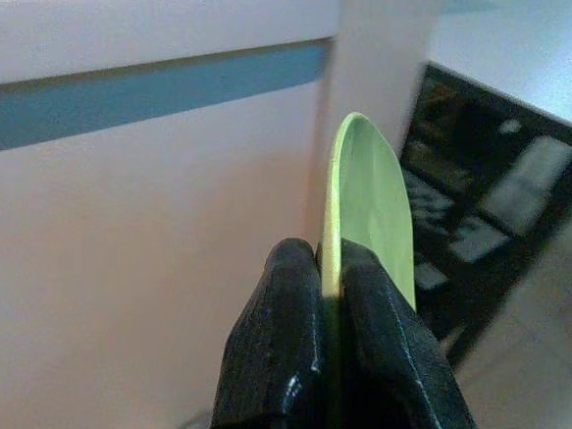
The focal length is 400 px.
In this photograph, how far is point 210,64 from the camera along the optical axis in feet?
0.87

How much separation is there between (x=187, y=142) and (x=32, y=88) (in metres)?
0.10

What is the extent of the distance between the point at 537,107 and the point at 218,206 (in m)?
0.27

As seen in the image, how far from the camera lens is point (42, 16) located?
0.643 ft

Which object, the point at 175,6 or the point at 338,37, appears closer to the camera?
the point at 175,6

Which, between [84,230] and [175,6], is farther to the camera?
[84,230]

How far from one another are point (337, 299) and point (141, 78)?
0.22m

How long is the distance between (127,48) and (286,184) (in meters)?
0.19

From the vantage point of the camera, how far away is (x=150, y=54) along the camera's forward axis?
0.758 feet

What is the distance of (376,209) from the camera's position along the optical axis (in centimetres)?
19.7

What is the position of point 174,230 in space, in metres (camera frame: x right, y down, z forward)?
(-0.095, 0.014, 0.339)

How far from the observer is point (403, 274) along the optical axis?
228 millimetres

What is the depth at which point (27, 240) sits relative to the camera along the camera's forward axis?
275 mm

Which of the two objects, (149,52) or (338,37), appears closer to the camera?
(149,52)

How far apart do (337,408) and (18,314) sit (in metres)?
0.33

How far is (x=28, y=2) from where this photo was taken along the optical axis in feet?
0.63

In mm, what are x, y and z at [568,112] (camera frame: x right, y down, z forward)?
(222, -80, 313)

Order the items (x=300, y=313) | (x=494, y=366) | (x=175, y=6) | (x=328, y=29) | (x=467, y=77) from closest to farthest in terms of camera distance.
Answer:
(x=300, y=313), (x=175, y=6), (x=328, y=29), (x=467, y=77), (x=494, y=366)

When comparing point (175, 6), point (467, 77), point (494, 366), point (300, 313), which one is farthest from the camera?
point (494, 366)

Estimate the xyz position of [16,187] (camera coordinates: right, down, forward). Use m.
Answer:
(-0.169, -0.017, 0.249)

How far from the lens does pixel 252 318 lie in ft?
0.22

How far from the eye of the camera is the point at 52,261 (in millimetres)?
295

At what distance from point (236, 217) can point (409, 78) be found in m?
0.20
